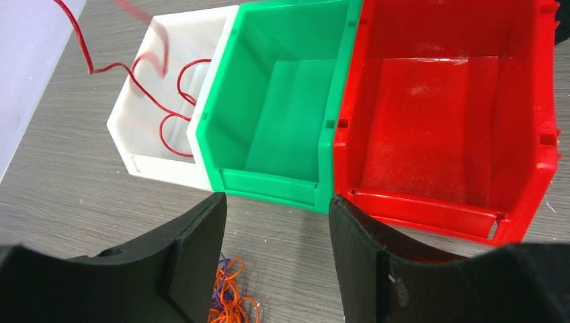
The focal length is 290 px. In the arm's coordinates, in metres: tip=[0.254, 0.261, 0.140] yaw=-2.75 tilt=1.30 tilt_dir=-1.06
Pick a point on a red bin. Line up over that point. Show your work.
Red bin: at (445, 137)
Going straight down, the gripper lands at: (332, 236)
Gap right in the picture ≈ 0.105 m
Gap up in the picture ≈ 0.076 m
Picture right, in the arm's axes = (cos(yaw), sin(yaw)) = (cos(-2.75), sin(-2.75)) = (-0.924, -0.382)
Picture up, in the arm's axes = (-sin(yaw), cos(yaw)) = (0.382, -0.924)
Move = gap right × picture right + gap up × picture up = 0.105 × (-0.924, -0.382) + 0.076 × (0.382, -0.924) = (-0.068, -0.110) m
New position = tip + move = (0.254, 0.261) + (-0.068, -0.110) = (0.186, 0.151) m
Distance to move = √((-0.068)² + (-0.110)²) = 0.129 m
Lined up before moving (within 0.02 m)? 0.129 ≥ 0.02, so no
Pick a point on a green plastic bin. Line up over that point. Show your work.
Green plastic bin: at (267, 122)
Going straight down, the gripper lands at: (332, 236)
Gap right in the picture ≈ -0.061 m
Gap up in the picture ≈ 0.125 m
Picture right, in the arm's axes = (cos(yaw), sin(yaw)) = (cos(-2.75), sin(-2.75)) = (-0.924, -0.382)
Picture up, in the arm's axes = (-sin(yaw), cos(yaw)) = (0.382, -0.924)
Move = gap right × picture right + gap up × picture up = -0.061 × (-0.924, -0.382) + 0.125 × (0.382, -0.924) = (0.104, -0.092) m
New position = tip + move = (0.254, 0.261) + (0.104, -0.092) = (0.358, 0.169) m
Distance to move = √(0.104² + (-0.092)²) = 0.139 m
Lined up before moving (within 0.02 m)? 0.139 ≥ 0.02, so no
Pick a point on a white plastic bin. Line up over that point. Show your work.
White plastic bin: at (198, 29)
Going straight down, the gripper lands at: (332, 236)
Gap right in the picture ≈ -0.118 m
Gap up in the picture ≈ 0.222 m
Picture right, in the arm's axes = (cos(yaw), sin(yaw)) = (cos(-2.75), sin(-2.75)) = (-0.924, -0.382)
Picture up, in the arm's axes = (-sin(yaw), cos(yaw)) = (0.382, -0.924)
Move = gap right × picture right + gap up × picture up = -0.118 × (-0.924, -0.382) + 0.222 × (0.382, -0.924) = (0.194, -0.160) m
New position = tip + move = (0.254, 0.261) + (0.194, -0.160) = (0.448, 0.101) m
Distance to move = √(0.194² + (-0.160)²) = 0.251 m
Lined up before moving (within 0.02 m)? 0.251 ≥ 0.02, so no
